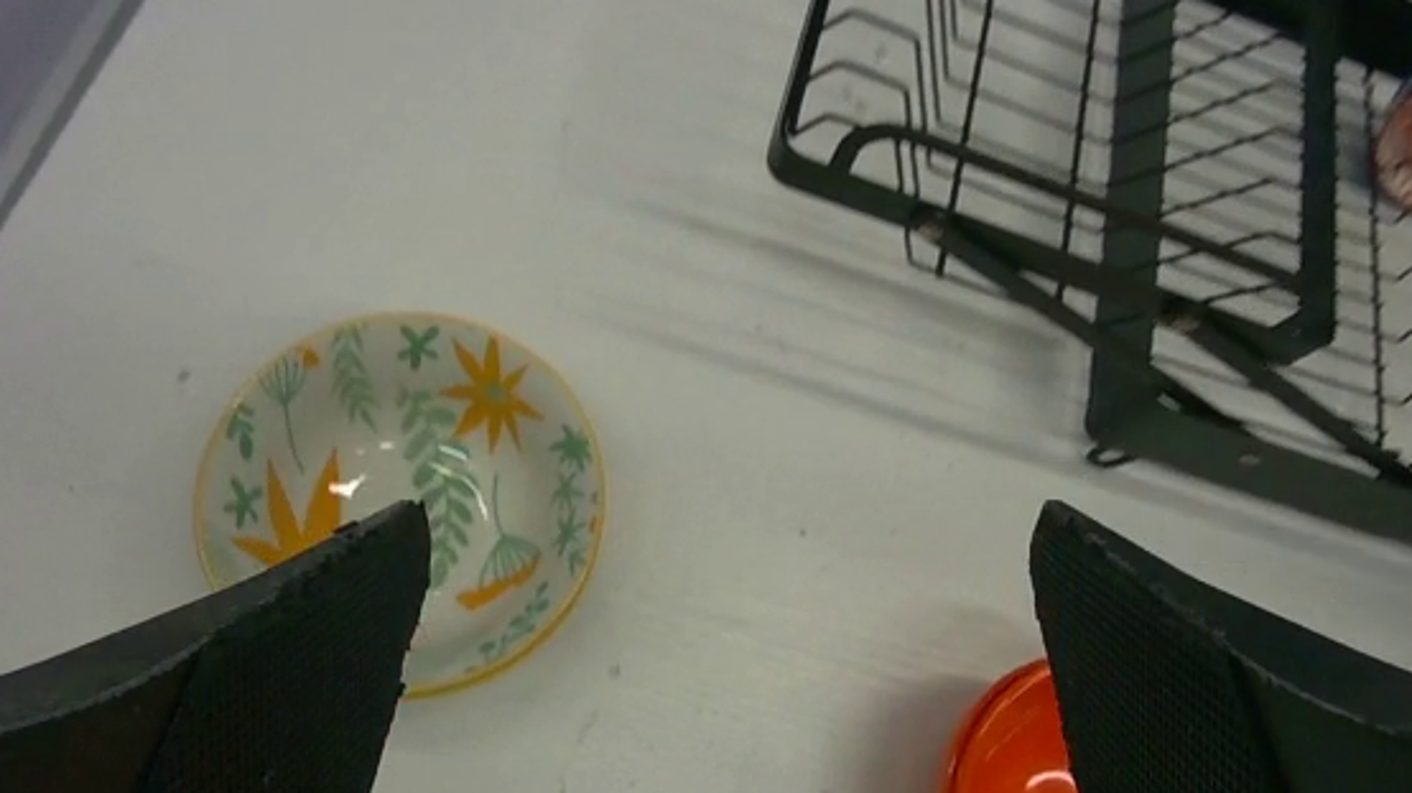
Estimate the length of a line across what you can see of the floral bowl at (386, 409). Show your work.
Actual size: about 12.1 cm
Opposite edges: (238, 393), (583, 585)
Size in pixels = sqrt((583 - 238)^2 + (585 - 393)^2) = 395 px
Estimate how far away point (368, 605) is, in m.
0.129
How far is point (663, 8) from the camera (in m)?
0.469
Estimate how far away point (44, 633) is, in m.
0.326
